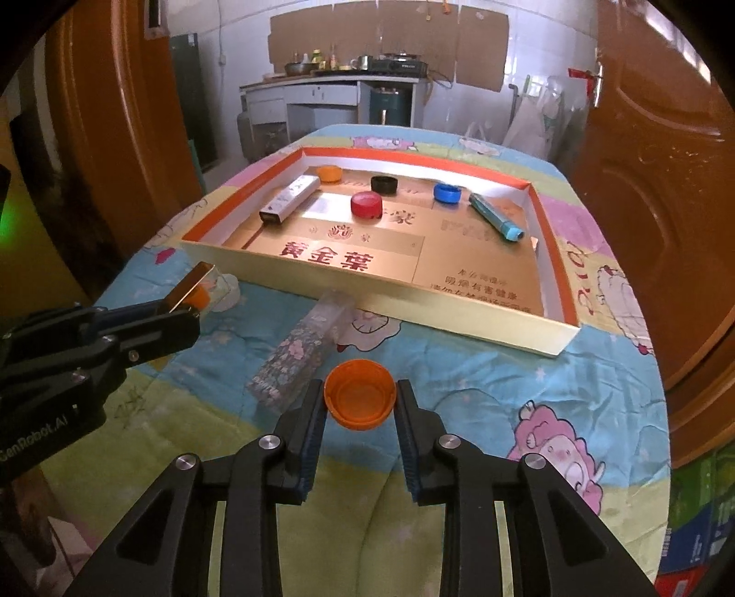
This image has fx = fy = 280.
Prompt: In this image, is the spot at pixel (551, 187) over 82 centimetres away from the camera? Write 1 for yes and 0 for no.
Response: 0

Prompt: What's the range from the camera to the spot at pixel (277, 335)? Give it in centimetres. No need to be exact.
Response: about 17 centimetres

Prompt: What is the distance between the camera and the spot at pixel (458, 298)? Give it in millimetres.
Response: about 148 millimetres

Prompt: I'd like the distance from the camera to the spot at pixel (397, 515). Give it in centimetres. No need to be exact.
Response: about 11 centimetres

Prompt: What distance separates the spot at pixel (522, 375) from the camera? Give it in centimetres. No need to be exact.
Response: about 15 centimetres

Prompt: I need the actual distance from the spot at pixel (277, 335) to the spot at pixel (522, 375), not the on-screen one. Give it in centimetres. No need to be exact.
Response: about 15 centimetres

